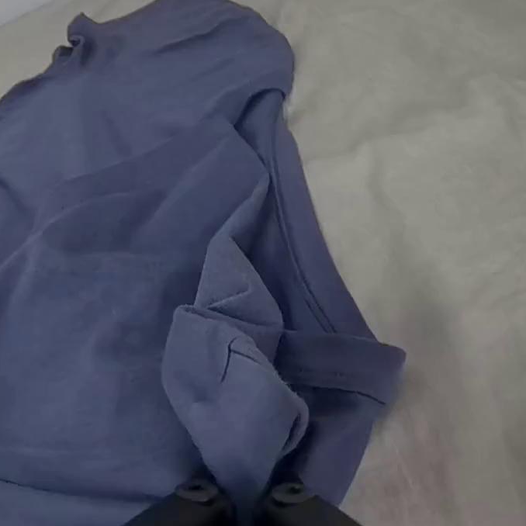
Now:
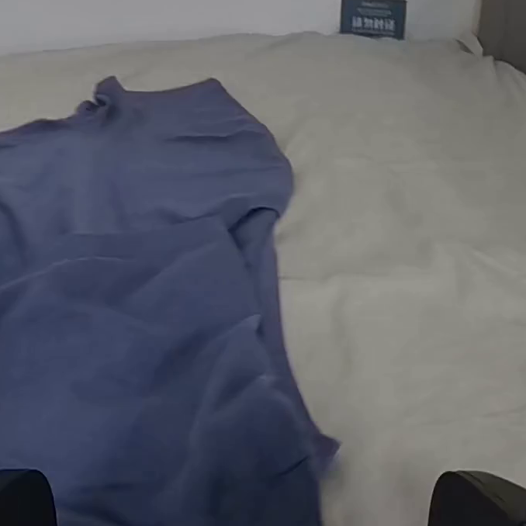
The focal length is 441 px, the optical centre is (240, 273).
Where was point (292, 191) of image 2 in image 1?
[295, 64]
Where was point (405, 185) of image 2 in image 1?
[419, 27]
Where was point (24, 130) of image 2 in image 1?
[7, 99]
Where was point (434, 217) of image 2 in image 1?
[460, 53]
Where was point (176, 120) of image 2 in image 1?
[155, 33]
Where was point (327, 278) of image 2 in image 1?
[354, 148]
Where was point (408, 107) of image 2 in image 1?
out of view
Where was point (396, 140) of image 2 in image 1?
out of view
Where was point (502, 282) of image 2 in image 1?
out of view
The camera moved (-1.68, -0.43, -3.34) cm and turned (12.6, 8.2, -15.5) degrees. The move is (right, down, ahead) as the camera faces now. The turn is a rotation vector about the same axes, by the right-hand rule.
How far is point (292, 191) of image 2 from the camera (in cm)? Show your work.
In image 1: (295, 64)
Lens distortion: too large to triangulate
Estimated depth ≈ 33.3 cm
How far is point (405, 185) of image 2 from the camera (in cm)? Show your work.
In image 1: (419, 27)
Lens distortion: too large to triangulate
Estimated depth ≈ 34.2 cm
